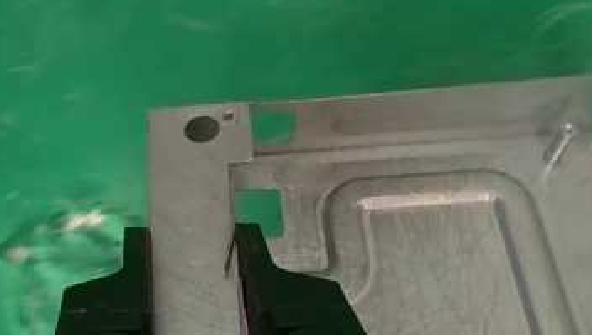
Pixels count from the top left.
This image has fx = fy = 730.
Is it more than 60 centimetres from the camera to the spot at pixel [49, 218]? No
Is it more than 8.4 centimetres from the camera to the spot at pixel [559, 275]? Yes
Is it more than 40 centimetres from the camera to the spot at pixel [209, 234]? No
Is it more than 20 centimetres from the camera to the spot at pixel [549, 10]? Yes
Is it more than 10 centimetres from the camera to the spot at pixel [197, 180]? Yes
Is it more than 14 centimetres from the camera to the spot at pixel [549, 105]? Yes
